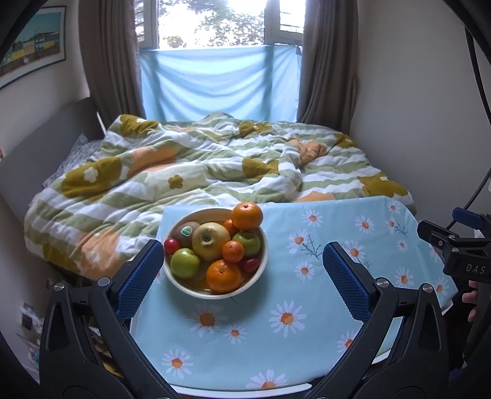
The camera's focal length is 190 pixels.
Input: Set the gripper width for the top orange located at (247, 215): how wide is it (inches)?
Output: 2.3 in
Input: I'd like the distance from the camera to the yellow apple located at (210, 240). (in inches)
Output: 12.0 in
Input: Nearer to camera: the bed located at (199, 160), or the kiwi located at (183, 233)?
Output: the kiwi
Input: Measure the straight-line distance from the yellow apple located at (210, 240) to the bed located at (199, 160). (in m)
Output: 0.662 m
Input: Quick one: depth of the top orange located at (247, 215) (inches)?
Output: 13.0 in
